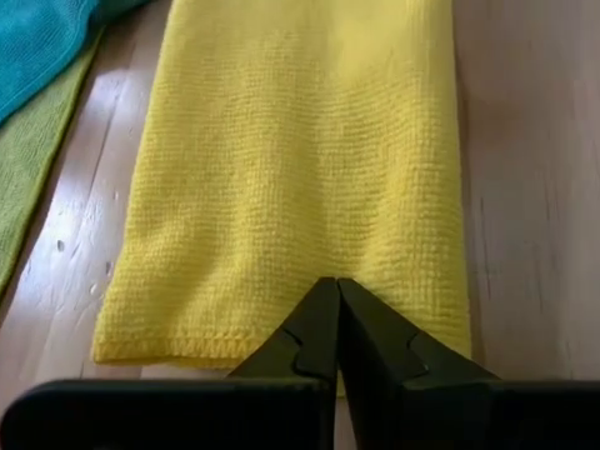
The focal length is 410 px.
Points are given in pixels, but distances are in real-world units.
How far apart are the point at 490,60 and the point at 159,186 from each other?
106 millimetres

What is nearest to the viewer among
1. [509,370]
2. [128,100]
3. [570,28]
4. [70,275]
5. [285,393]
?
[285,393]

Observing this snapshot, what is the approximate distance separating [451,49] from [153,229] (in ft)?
0.33

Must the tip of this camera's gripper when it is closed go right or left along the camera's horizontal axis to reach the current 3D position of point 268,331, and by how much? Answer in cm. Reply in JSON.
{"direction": "left", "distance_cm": 2.0}

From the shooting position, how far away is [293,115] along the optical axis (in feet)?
0.41

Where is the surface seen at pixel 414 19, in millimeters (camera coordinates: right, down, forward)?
(33, -60, 117)

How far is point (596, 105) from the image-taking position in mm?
105

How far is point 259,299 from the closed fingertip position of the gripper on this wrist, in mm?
23

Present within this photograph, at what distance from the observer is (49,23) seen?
199mm

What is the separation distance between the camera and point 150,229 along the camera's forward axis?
11.6 cm

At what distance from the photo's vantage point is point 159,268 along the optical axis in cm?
11.0

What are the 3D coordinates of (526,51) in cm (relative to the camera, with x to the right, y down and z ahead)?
(6.6, -5.1, 11.7)

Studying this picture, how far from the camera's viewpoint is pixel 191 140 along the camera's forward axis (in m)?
0.13

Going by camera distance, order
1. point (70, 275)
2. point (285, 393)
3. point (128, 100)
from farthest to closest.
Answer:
point (128, 100) > point (70, 275) > point (285, 393)

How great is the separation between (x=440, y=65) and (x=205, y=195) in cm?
7.6

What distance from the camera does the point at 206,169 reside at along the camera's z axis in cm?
12.3

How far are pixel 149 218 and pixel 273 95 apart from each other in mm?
54

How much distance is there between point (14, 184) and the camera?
168 millimetres

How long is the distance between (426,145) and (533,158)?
0.03m

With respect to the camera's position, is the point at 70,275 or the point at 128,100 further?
the point at 128,100

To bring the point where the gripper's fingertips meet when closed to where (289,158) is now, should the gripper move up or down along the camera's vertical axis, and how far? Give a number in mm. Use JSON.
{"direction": "up", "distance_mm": 40}

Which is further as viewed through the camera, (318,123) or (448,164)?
(318,123)

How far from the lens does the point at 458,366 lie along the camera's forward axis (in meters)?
0.06

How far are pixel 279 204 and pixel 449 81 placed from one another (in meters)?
0.06

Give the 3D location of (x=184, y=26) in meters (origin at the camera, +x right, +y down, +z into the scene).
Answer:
(-0.040, -0.069, 0.141)

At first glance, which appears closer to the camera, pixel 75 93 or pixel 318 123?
pixel 318 123

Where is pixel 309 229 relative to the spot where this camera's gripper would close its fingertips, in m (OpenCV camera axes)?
(-0.009, -0.019, 0.002)
